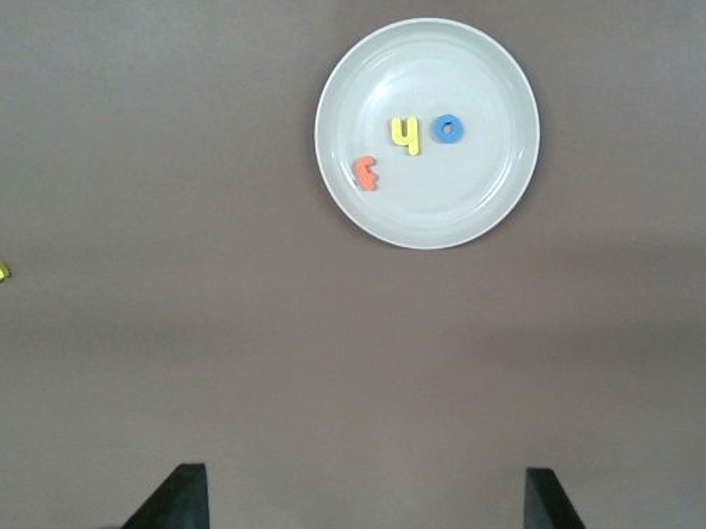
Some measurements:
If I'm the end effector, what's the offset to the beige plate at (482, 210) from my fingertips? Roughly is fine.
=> Right by 8 cm, up by 9 cm, forward by 35 cm
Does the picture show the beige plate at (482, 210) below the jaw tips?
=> No
